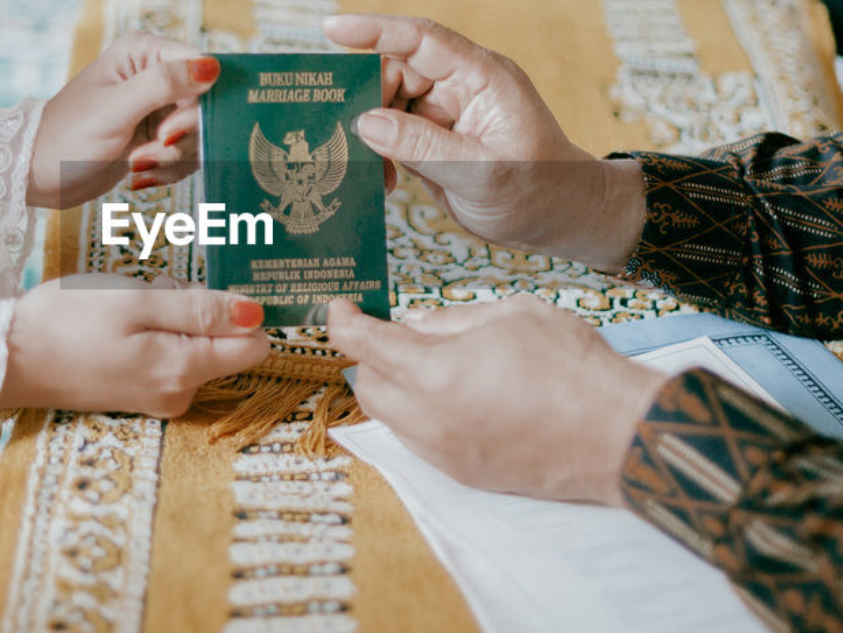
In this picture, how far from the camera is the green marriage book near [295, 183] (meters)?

approx. 0.502 meters

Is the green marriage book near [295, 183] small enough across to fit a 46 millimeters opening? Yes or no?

no

